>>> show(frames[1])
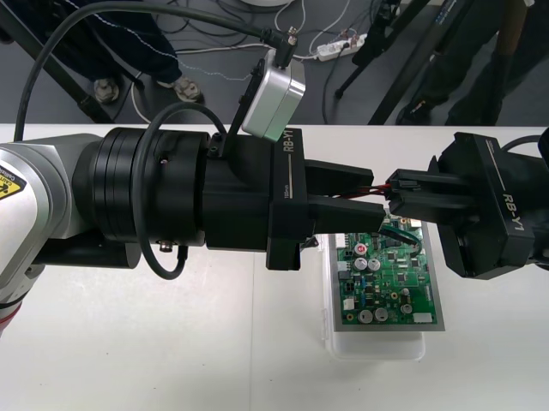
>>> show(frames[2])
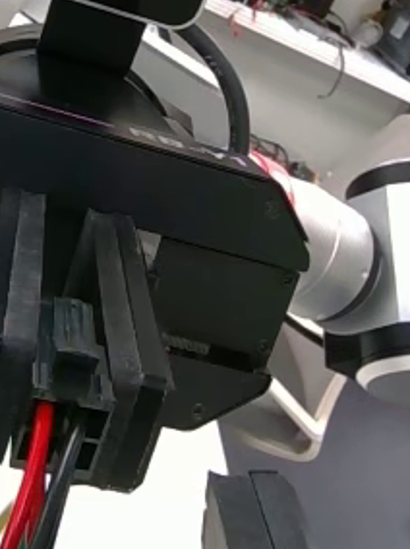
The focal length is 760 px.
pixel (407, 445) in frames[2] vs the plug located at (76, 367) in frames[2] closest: the plug located at (76, 367) in frames[2]
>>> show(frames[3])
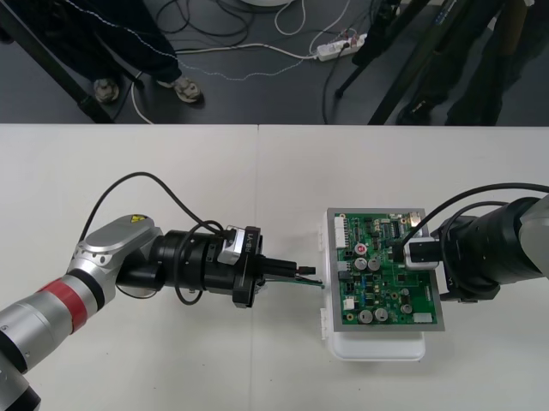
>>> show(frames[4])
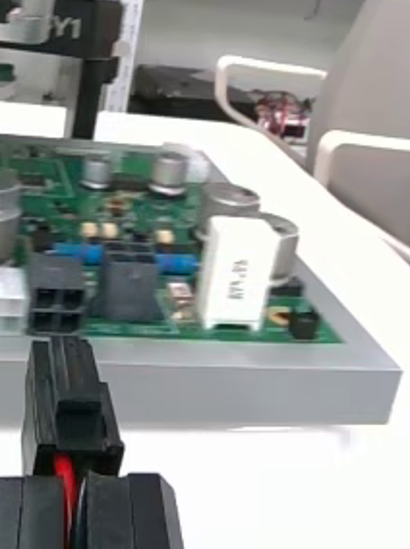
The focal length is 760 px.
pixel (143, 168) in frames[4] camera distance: 0.3 m
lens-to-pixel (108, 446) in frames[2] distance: 0.1 m
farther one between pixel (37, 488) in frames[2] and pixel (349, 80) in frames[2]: pixel (349, 80) in frames[2]
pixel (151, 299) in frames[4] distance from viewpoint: 0.2 m
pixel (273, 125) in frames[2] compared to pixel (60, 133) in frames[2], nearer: pixel (60, 133) in frames[2]
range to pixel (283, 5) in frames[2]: 2.7 m
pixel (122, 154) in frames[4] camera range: 0.3 m
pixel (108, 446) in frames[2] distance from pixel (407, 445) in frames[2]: 2.5 m
